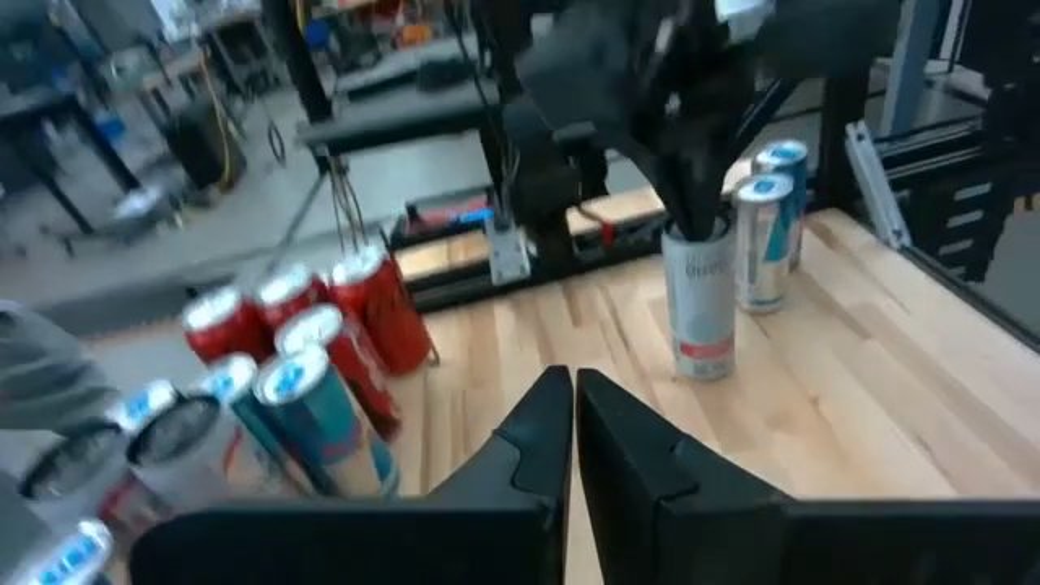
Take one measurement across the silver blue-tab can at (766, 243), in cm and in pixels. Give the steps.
True size ≈ 13.9 cm
Edge pixels: (766, 174), (766, 311)
Size in the image = 311 − 174 = 137 px
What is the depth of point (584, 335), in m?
0.583
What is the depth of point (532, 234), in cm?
66.5
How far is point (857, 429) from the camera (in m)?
0.421
